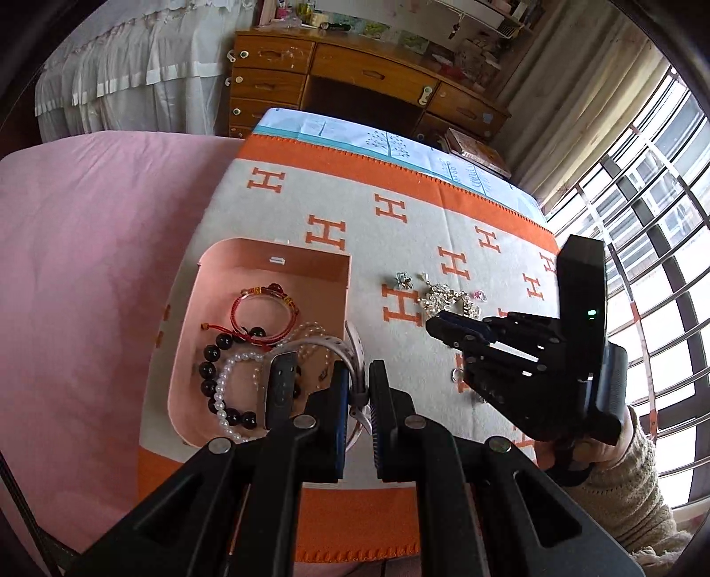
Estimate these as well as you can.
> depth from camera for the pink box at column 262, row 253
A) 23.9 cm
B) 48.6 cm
A
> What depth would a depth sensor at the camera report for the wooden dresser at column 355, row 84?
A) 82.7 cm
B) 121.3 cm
A
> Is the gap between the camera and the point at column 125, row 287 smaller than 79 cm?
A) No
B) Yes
B
